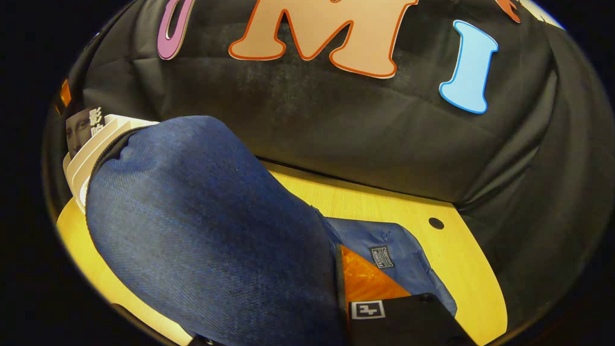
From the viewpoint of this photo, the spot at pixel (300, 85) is 367mm away.
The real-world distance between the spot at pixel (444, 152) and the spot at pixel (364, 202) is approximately 263mm.
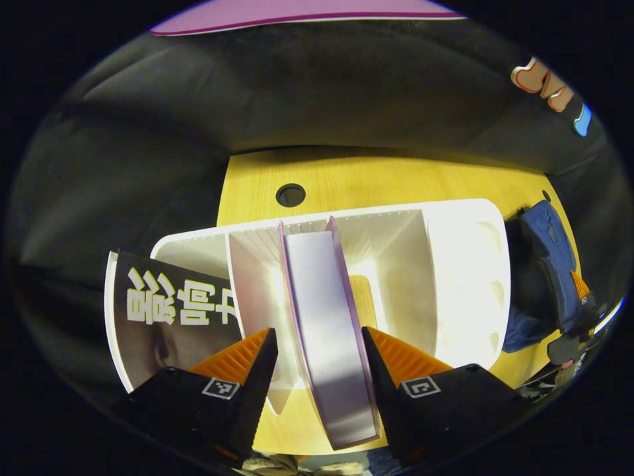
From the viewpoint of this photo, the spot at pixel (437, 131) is 276mm away.
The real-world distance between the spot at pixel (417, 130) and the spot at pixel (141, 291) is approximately 422mm.
